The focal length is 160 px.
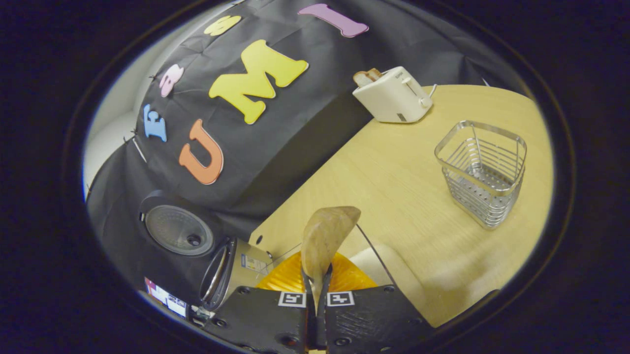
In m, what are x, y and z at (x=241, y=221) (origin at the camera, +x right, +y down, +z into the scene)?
(-0.444, 0.209, 0.932)

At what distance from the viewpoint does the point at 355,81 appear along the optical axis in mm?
417

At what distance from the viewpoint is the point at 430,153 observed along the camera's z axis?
27.0 cm

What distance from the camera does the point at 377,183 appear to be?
14.02 inches

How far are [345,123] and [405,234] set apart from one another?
52.4 centimetres

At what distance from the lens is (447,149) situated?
0.779ft

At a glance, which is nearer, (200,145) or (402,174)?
(402,174)

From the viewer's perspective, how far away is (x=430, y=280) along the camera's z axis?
129mm

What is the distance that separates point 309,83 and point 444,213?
602 millimetres

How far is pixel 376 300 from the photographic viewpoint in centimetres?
6.0

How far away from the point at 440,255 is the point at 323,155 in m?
0.602

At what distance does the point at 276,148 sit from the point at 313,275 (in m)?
0.627

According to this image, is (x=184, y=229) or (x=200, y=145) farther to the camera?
(x=200, y=145)

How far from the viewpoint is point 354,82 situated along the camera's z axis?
0.461m

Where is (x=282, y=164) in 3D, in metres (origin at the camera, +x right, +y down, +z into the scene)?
(-0.132, -0.133, 0.695)

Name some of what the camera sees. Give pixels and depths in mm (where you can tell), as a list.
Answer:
- wooden spoon (325, 238)
- chopstick holder (482, 172)
- orange bowl (295, 275): 98 mm

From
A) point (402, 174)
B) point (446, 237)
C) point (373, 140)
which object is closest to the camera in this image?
point (446, 237)

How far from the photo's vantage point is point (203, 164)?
0.705 metres
